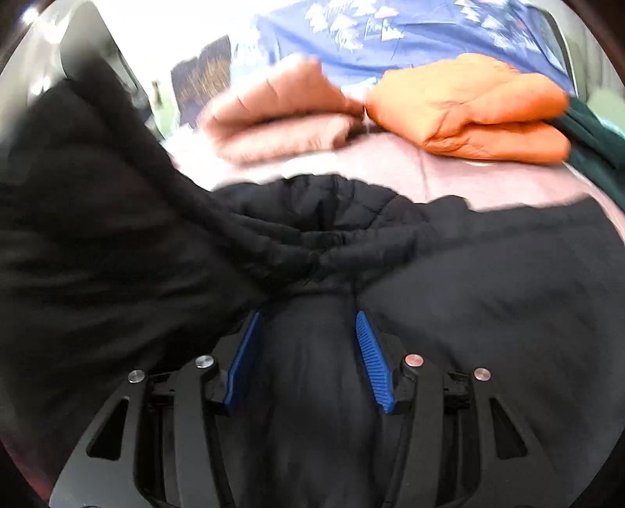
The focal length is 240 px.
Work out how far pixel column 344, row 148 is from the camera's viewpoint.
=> About 11.7 in from the camera.
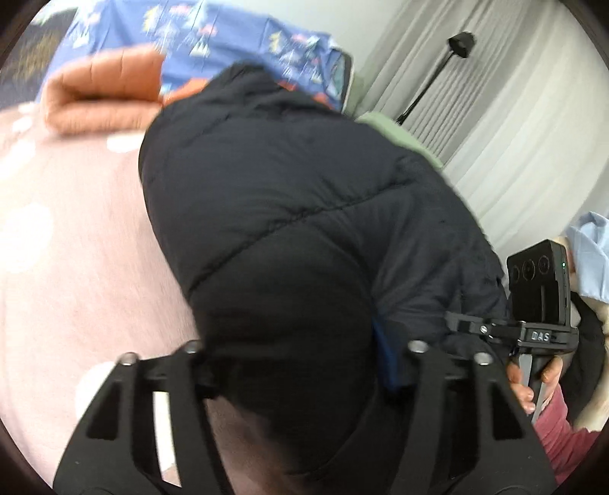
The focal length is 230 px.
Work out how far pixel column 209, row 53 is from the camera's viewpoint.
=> About 25.9 in from the camera.
